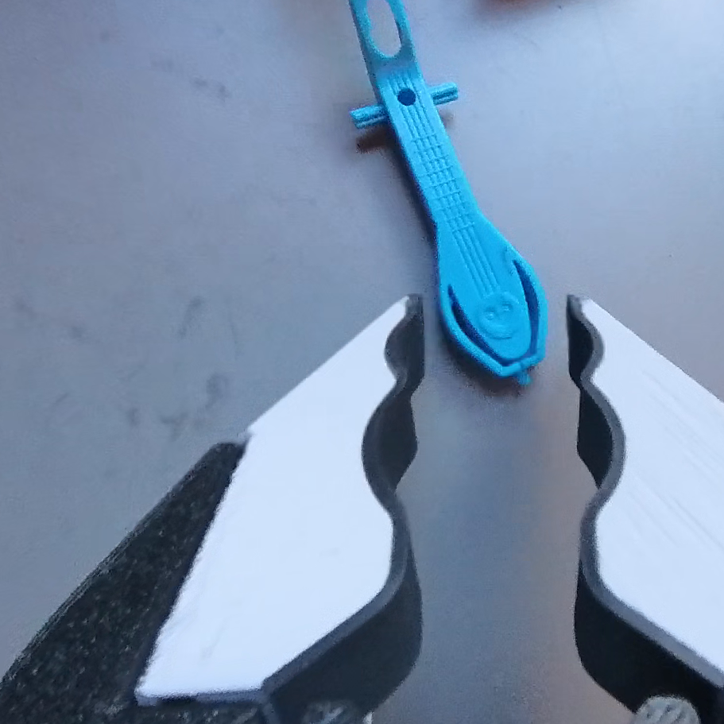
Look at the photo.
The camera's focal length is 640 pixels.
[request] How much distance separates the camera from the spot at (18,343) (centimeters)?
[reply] Roughly 16.5 centimeters.
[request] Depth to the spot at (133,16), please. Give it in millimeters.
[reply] It's roughly 177 millimeters from the lens.
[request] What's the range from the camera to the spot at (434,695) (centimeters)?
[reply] It's roughly 14.7 centimeters from the lens.
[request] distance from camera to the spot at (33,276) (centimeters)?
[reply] Its depth is about 16.7 centimeters.
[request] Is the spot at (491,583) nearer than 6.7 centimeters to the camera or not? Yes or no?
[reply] no
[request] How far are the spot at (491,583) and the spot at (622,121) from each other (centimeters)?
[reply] Straight line: 12.9 centimeters.
